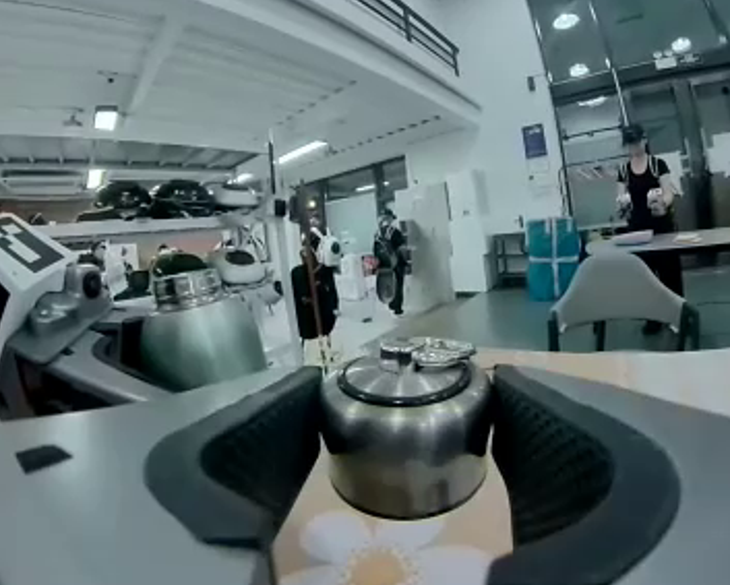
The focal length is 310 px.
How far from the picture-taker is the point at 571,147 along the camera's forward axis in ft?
10.872

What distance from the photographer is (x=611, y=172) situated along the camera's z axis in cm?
300.9

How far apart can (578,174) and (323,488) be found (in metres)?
4.425

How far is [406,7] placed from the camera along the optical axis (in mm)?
2768

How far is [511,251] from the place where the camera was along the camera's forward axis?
13.109 feet

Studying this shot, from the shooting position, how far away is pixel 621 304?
1003mm

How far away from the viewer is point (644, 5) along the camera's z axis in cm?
201.1

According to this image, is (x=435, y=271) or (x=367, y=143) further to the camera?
(x=367, y=143)

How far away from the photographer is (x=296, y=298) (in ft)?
7.451

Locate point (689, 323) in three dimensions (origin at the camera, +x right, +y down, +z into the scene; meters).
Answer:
(1.085, 0.180, 0.761)

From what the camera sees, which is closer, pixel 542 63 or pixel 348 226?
pixel 542 63

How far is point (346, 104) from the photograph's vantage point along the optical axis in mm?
3385

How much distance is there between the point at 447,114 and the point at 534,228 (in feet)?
6.142

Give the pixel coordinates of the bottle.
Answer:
(197,337)

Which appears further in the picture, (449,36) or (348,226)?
(348,226)

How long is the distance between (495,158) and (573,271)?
2012mm

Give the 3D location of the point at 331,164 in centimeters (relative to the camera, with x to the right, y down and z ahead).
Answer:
(-69.4, -246.3, 574.2)

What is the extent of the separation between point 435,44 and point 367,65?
2.150 m
